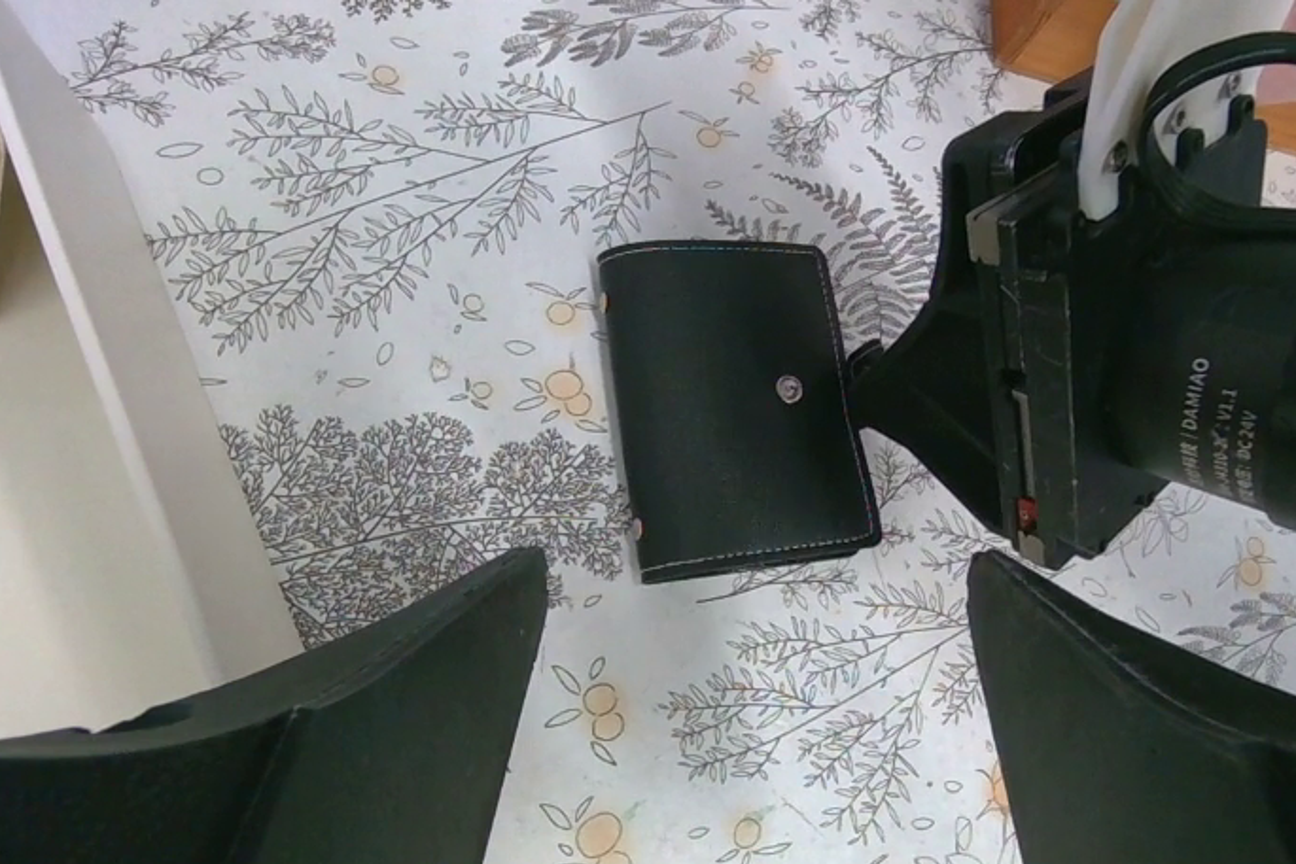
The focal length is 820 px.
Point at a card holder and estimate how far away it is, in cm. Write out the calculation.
Location: (735, 430)
Edges: (704, 243), (763, 566)
Apparent size = sqrt((763 - 704)**2 + (566 - 243)**2) = 328 px
Physical size ~ 10.5 cm
Distance from the camera = focal length * physical size / apparent size = 820 * 10.5 / 328 = 26.2 cm
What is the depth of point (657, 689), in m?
0.240
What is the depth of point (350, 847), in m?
0.081
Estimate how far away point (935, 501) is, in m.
0.283
